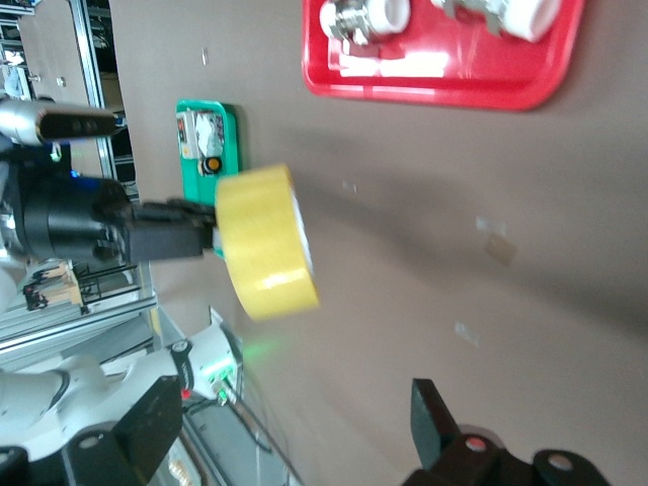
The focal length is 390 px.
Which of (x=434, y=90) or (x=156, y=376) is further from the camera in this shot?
(x=156, y=376)

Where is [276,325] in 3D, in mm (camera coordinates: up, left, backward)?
(-167, 102, -807)

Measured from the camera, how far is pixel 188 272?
1185mm

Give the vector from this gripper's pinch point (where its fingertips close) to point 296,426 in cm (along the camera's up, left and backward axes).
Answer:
(-33.4, 5.5, -67.9)

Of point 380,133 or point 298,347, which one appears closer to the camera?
point 380,133

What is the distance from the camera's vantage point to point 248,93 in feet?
2.259

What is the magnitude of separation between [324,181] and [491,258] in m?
0.271

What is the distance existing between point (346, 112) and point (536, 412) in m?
0.408

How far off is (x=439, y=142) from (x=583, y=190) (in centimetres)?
14.6

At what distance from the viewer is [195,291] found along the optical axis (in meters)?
1.171

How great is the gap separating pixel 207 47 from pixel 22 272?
0.587m

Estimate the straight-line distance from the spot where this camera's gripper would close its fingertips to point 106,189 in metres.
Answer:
0.275

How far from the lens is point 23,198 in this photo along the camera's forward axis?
31.5cm

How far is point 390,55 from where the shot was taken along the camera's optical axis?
435 millimetres

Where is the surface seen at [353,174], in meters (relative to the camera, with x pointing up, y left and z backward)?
(0.094, -0.037, -0.527)

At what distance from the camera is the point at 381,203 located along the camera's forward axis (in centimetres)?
50.0

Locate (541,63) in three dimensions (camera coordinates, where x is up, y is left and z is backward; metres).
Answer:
(0.146, -0.173, -0.313)

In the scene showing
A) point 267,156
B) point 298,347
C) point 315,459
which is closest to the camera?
point 267,156

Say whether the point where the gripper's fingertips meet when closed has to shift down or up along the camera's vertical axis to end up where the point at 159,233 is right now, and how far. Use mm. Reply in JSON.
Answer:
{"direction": "up", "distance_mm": 69}

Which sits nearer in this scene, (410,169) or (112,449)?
(112,449)

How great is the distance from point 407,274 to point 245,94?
444 millimetres

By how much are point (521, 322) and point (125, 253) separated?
374 millimetres

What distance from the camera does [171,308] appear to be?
1.445 meters

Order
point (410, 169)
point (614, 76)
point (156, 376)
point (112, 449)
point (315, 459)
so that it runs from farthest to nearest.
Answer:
point (156, 376), point (315, 459), point (410, 169), point (614, 76), point (112, 449)

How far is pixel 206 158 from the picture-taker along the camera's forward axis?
809 millimetres

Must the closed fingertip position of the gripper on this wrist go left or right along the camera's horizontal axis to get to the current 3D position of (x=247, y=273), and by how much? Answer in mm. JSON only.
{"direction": "left", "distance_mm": 51}

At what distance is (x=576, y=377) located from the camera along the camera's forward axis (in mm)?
358
